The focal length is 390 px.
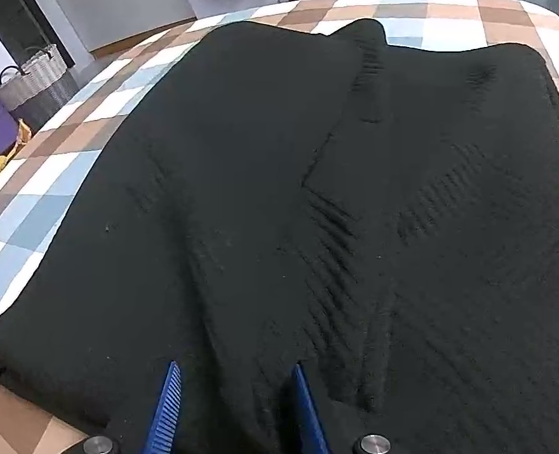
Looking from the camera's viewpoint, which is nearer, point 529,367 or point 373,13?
point 529,367

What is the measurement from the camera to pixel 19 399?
187mm

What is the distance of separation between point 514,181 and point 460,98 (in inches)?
3.32

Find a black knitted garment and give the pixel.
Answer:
[344,220]

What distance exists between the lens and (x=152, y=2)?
2.290 metres

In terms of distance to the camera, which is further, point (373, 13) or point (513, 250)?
point (373, 13)

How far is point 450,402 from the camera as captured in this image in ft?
0.406

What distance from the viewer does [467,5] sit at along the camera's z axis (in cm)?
40.8

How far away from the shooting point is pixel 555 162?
0.586 feet

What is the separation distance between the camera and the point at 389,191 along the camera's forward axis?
0.195 metres

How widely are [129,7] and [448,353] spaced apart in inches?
118.54

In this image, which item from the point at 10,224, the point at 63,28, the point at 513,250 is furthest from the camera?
the point at 63,28

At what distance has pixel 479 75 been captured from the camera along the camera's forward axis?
0.249 meters

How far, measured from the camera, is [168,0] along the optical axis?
88.76 inches

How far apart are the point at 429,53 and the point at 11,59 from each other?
232.7 centimetres

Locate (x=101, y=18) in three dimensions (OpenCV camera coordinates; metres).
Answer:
(-1.310, -1.694, 2.510)

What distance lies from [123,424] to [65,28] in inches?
138.88

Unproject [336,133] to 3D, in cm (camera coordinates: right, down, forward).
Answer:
(3.6, -5.8, 23.6)
